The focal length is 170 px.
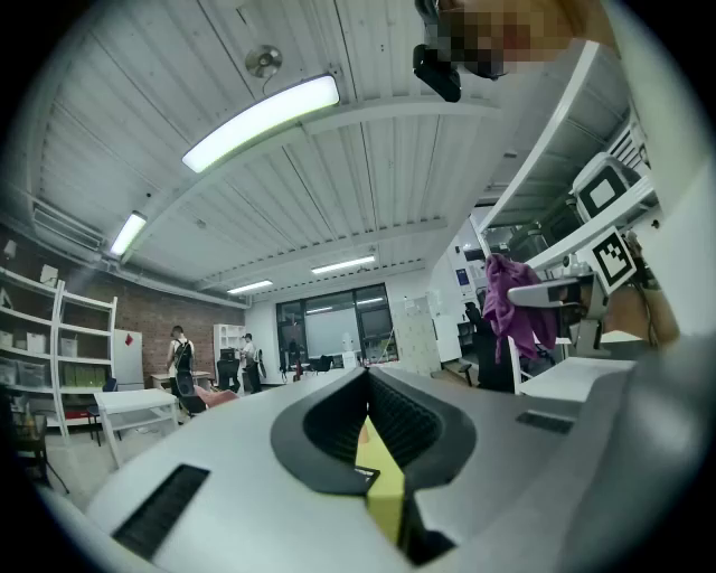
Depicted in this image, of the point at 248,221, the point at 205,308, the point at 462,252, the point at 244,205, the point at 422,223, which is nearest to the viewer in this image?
the point at 244,205

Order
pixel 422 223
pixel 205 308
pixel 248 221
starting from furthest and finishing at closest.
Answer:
pixel 205 308 > pixel 422 223 > pixel 248 221

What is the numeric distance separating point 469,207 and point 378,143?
1.582m

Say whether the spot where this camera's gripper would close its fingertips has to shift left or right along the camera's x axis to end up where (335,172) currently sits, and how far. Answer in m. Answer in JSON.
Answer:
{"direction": "left", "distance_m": 0.291}

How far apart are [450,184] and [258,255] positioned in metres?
3.326

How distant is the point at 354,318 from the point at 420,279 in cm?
210.3

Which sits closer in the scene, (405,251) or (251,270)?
(251,270)

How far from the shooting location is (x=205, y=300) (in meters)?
3.413

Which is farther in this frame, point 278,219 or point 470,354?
point 470,354

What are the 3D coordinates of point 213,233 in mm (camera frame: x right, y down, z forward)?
(-2181, -772, 1954)

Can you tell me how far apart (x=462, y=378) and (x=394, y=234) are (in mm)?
2840

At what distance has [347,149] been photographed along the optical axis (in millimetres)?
1350

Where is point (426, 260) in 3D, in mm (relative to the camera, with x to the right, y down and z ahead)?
(1760, -691, 4370)

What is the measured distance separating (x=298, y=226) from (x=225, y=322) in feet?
12.563

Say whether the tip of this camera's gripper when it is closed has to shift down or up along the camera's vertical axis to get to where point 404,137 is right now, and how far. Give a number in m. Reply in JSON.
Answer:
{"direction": "up", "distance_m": 1.470}

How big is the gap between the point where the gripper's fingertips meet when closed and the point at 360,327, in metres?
4.479

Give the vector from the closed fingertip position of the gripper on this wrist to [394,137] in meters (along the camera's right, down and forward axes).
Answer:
(0.299, -1.453, 1.161)

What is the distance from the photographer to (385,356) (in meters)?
4.246

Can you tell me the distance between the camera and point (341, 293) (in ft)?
15.554

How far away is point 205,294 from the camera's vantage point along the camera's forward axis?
3.176m

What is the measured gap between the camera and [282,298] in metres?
4.737

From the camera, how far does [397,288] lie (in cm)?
448.2

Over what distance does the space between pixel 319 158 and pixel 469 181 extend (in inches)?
72.00

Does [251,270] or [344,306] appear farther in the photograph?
[344,306]

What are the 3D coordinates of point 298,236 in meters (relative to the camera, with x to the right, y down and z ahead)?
(-1.022, -0.791, 2.569)

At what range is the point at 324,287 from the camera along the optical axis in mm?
4689

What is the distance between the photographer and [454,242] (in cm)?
459.0
